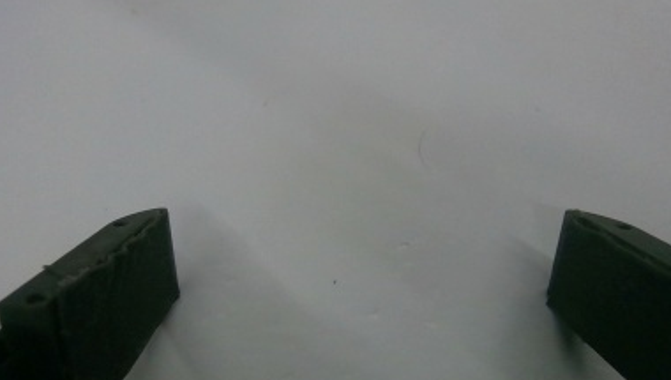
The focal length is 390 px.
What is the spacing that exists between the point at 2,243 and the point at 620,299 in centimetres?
14.8

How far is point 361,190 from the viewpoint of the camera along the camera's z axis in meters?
0.11

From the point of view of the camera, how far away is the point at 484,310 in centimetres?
9.8

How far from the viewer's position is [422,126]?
4.83 inches

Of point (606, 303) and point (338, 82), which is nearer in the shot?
point (606, 303)

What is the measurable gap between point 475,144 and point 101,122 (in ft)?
0.39

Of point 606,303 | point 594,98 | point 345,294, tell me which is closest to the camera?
point 606,303

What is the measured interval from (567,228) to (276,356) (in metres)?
0.07

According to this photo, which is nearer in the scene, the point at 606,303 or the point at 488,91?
the point at 606,303

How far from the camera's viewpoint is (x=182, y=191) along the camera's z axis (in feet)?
0.36

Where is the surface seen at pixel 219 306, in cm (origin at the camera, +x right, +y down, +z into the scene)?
(-3.0, 3.0, 9.7)

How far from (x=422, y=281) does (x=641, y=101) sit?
9.6 cm

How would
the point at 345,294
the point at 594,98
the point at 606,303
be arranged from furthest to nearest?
the point at 594,98 > the point at 345,294 > the point at 606,303

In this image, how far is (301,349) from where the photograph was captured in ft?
0.30

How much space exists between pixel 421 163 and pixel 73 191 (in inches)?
4.08

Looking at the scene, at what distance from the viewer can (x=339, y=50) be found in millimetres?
136

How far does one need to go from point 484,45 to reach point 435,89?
0.03m

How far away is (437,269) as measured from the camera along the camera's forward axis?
102mm

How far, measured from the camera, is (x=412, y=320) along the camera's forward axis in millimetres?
96

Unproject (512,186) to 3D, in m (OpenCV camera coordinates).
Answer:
(0.052, -0.001, 0.113)

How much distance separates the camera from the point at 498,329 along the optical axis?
0.10 meters

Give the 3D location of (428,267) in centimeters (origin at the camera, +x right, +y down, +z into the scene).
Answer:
(2.4, 2.1, 10.2)
